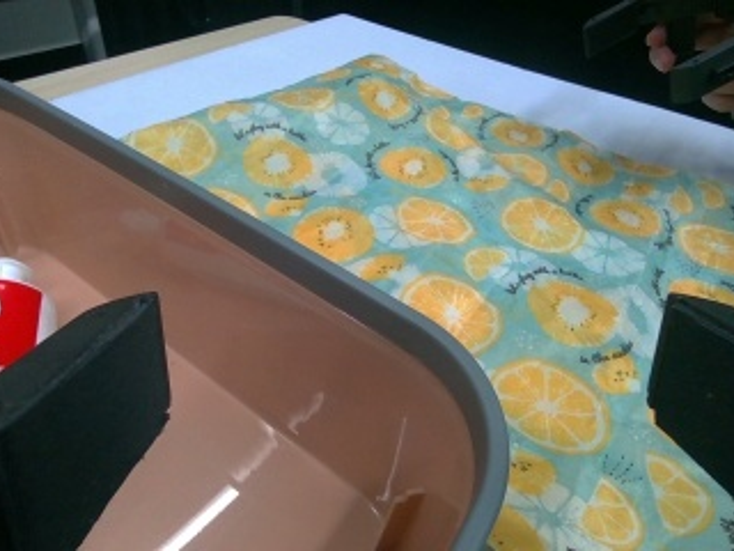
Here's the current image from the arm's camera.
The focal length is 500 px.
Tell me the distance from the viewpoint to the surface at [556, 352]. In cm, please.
roughly 24.0cm
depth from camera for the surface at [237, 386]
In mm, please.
roughly 201mm
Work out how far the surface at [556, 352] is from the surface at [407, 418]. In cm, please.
roughly 12.5cm
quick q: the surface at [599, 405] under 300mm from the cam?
yep
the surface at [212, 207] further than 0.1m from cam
yep
